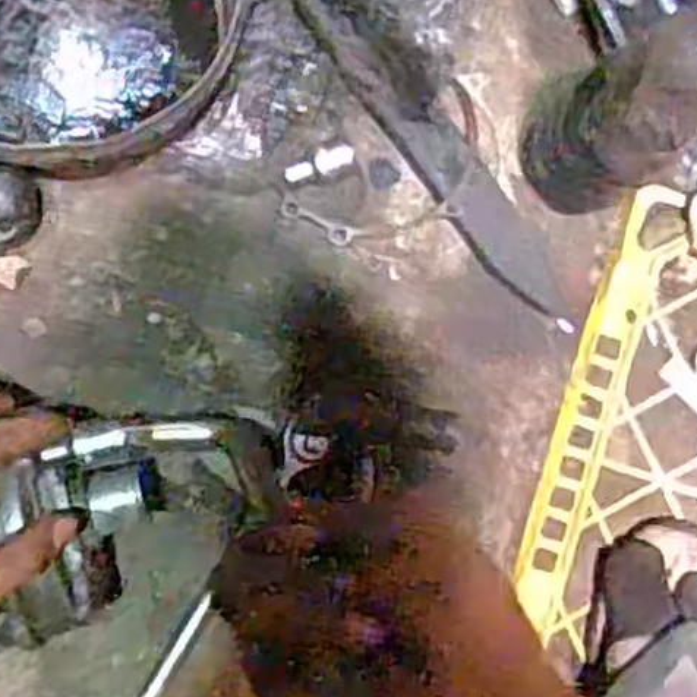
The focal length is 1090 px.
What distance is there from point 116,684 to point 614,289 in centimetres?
35.3

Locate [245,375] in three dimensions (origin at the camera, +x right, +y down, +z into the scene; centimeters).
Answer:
(-5.7, 1.5, 60.0)

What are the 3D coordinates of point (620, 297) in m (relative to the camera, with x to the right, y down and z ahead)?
(0.154, -0.029, 0.625)

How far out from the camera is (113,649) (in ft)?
1.936

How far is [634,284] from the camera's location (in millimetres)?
625

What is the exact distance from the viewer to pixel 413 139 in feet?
1.918

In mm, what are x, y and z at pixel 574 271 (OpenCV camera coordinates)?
(128, -44, 623)

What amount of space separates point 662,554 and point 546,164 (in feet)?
0.746

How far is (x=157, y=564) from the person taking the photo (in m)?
0.593

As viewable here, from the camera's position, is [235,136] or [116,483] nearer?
[116,483]

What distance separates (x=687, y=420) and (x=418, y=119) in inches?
9.09

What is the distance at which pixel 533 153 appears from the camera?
0.625 meters

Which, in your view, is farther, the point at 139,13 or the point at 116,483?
the point at 139,13

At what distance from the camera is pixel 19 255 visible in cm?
58.9

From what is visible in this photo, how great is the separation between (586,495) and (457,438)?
0.260 feet

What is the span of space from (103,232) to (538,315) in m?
0.248

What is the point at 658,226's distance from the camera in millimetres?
626

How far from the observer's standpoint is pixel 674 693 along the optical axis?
56.3cm

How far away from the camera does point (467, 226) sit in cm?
61.0

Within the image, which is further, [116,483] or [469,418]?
[469,418]
